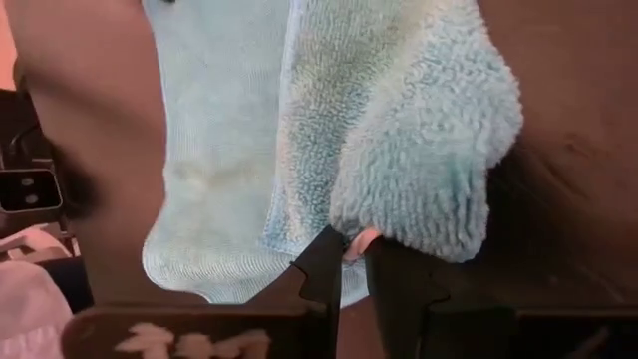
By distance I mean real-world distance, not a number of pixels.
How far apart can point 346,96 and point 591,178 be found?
88 mm

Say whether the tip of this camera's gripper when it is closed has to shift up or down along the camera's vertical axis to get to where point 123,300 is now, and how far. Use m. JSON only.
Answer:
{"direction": "down", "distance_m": 0.079}

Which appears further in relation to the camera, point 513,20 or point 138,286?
point 138,286

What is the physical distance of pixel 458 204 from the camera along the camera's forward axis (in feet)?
0.302

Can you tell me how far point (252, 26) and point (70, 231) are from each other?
277 mm

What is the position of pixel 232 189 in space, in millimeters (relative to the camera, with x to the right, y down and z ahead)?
(-47, 5, 176)

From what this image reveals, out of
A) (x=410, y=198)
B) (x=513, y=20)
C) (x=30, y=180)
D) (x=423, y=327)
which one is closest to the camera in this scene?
(x=423, y=327)

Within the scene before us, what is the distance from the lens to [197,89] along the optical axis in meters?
0.194

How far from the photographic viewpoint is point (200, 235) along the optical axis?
0.177 metres

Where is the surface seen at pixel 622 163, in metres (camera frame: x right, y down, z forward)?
(0.098, -0.006, 0.103)

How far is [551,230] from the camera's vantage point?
0.368 feet

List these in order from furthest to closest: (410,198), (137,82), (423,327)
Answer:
(137,82) → (410,198) → (423,327)

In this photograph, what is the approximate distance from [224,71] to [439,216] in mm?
145

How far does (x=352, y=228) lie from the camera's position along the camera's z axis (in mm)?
96

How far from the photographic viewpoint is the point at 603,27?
0.348 ft

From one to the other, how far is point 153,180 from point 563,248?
24.2 cm

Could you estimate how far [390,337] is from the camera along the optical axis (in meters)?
0.080

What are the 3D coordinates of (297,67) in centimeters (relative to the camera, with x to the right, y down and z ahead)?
(-0.9, -4.6, 13.1)

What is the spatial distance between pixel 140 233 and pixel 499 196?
0.244 metres

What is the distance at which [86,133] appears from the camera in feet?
0.937

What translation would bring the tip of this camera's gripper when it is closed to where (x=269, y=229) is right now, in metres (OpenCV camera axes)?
(-0.034, 0.004, 0.041)

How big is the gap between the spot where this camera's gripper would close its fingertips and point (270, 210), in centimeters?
5.5

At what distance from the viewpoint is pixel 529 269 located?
11.5cm

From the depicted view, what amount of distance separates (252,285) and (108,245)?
7.28 inches

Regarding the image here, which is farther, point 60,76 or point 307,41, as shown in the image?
point 60,76

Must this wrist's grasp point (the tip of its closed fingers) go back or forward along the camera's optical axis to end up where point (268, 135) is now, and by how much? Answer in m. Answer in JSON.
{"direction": "forward", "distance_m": 0.057}

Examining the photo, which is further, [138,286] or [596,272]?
[138,286]
